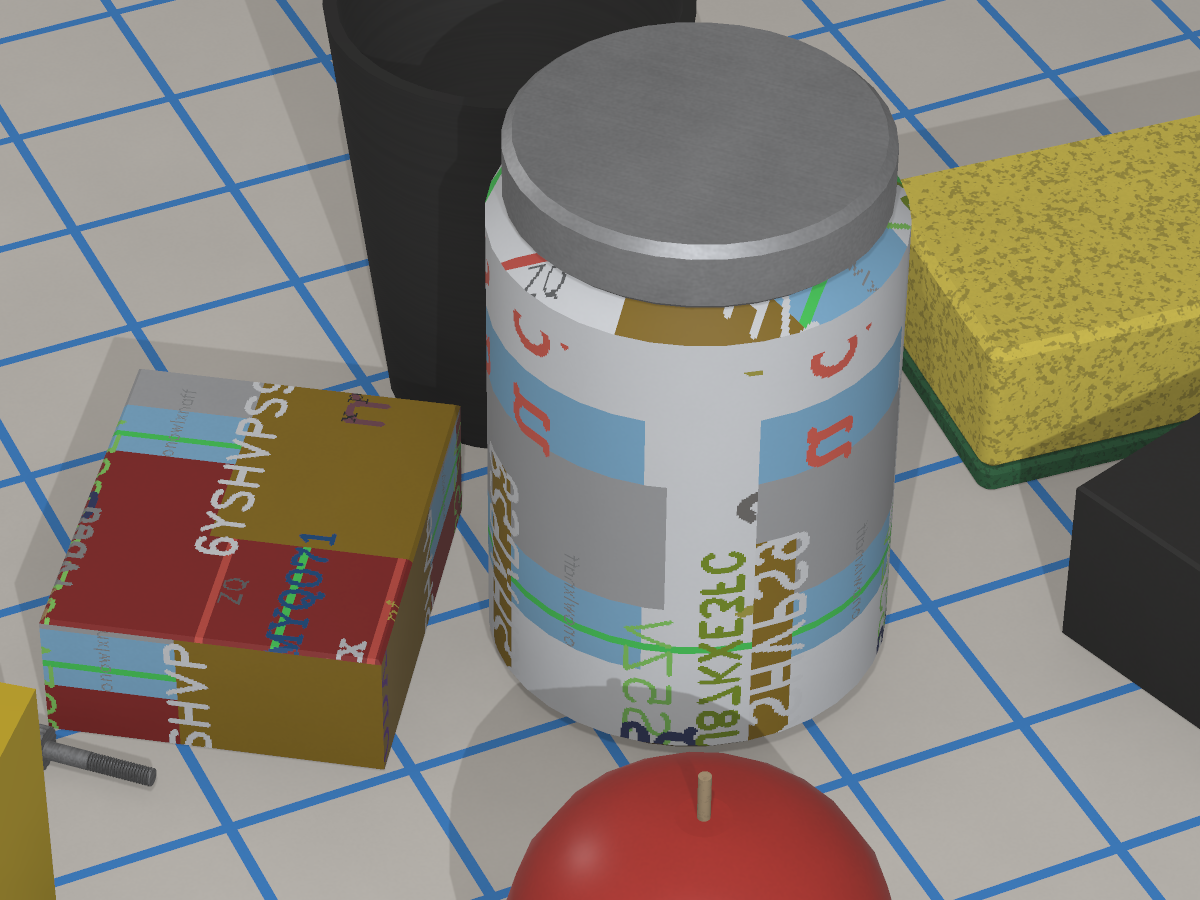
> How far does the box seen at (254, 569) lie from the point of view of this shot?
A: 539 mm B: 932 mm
B
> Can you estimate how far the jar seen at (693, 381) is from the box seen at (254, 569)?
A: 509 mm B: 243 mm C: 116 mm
C
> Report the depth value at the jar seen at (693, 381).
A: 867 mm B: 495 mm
A
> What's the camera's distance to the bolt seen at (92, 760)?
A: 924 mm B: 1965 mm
A
